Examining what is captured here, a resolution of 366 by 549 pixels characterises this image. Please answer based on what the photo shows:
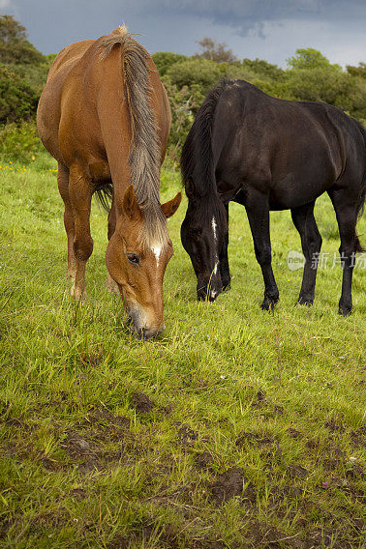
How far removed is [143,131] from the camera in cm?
383

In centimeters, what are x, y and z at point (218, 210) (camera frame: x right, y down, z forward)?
(36, -66, 528)

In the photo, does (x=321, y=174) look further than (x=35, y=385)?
Yes

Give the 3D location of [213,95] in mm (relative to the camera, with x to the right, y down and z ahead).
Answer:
(341, -2012, 5747)

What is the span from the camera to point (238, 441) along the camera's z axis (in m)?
3.14

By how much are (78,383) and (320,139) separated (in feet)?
15.4

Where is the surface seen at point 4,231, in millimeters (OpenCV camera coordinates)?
(-2352, -570, 6804)

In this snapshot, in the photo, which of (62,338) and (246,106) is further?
(246,106)

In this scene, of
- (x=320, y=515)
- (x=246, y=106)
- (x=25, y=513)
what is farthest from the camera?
(x=246, y=106)

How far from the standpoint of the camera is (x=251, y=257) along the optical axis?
29.3 feet

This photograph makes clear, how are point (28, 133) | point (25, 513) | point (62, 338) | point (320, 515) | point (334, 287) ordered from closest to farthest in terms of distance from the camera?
1. point (25, 513)
2. point (320, 515)
3. point (62, 338)
4. point (334, 287)
5. point (28, 133)

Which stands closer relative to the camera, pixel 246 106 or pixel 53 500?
pixel 53 500

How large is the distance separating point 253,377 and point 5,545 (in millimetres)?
2206

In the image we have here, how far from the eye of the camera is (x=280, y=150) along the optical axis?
6050 millimetres

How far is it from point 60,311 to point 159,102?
2.18 m

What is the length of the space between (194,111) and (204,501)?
22.3 meters

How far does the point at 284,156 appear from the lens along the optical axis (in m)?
6.09

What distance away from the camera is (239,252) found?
9144mm

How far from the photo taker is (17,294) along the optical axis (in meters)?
3.96

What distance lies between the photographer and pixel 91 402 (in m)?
3.04

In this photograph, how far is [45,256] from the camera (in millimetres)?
6347

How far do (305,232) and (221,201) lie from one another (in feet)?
7.25

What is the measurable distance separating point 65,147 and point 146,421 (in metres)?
2.81
